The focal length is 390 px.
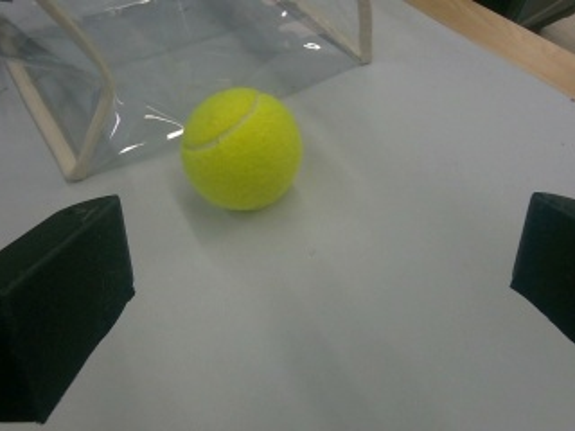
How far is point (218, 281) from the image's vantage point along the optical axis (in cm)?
20.9

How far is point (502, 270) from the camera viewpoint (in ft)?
0.697

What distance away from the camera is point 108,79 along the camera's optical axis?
0.220 metres

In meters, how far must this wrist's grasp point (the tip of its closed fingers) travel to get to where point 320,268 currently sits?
0.105

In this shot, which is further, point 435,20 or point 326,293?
point 435,20

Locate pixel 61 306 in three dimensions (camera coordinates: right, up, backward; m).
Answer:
(-0.038, -0.015, -0.066)

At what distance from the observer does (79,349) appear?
0.071 meters

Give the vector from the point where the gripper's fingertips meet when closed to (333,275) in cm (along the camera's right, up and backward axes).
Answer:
(1.4, -2.6, -9.9)

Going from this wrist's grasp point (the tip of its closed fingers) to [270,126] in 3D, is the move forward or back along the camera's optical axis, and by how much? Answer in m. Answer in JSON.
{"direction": "forward", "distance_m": 0.084}

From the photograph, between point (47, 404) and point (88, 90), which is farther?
point (88, 90)

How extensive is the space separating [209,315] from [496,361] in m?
0.141

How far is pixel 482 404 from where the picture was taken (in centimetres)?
17.3

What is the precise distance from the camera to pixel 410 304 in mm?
201

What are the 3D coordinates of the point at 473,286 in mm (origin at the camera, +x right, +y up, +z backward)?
(100, -38, -207)

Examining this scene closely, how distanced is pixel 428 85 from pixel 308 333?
224 mm

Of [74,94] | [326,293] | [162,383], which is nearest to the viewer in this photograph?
[162,383]

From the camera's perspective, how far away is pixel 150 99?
0.982ft

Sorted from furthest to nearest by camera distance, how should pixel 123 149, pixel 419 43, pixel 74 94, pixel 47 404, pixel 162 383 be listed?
pixel 419 43, pixel 74 94, pixel 123 149, pixel 162 383, pixel 47 404

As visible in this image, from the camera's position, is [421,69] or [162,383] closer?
[162,383]

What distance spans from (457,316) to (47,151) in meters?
0.275

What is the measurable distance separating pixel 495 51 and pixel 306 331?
0.329 metres

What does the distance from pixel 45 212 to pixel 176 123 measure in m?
0.104

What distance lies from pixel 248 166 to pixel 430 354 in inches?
5.00

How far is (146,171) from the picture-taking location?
0.841 ft

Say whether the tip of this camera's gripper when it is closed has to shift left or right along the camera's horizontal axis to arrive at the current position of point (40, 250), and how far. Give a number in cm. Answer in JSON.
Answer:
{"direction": "left", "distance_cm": 5.2}

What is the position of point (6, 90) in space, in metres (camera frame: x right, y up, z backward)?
(-0.220, 0.098, -0.306)

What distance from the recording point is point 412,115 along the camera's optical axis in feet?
0.942
